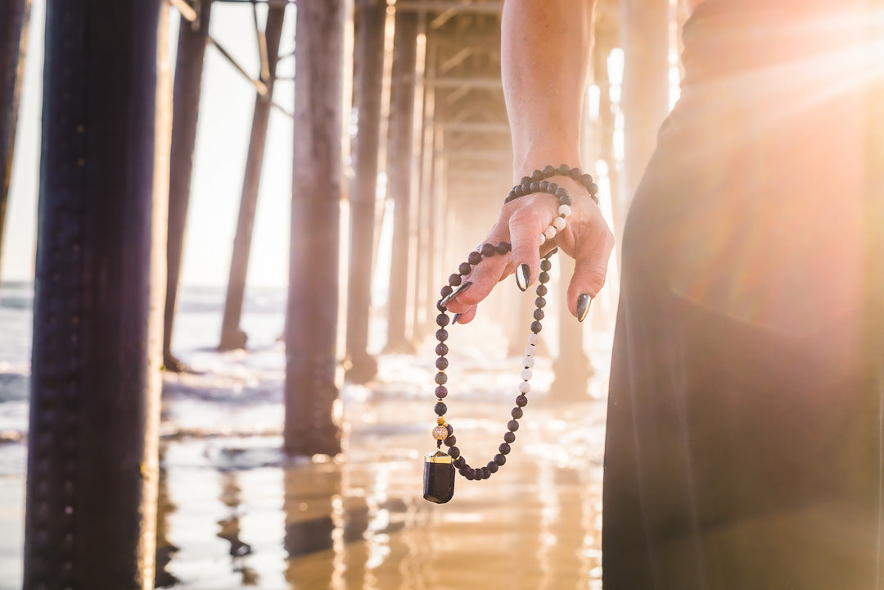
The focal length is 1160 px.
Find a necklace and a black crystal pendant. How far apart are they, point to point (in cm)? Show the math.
Necklace: pixel (442, 430), depth ≈ 86.2 cm
Black crystal pendant: pixel (439, 477), depth ≈ 84.9 cm
Offset in the image plane ≈ 3.3 cm
Depth offset = 86.2 - 84.9 = 1.3 cm
Straight-line distance = sqrt(offset in the image plane^2 + depth offset^2) = sqrt(3.3^2 + 1.3^2) = 3.5 cm
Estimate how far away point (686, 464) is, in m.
0.776
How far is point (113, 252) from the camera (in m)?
1.103
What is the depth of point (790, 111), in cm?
76.4
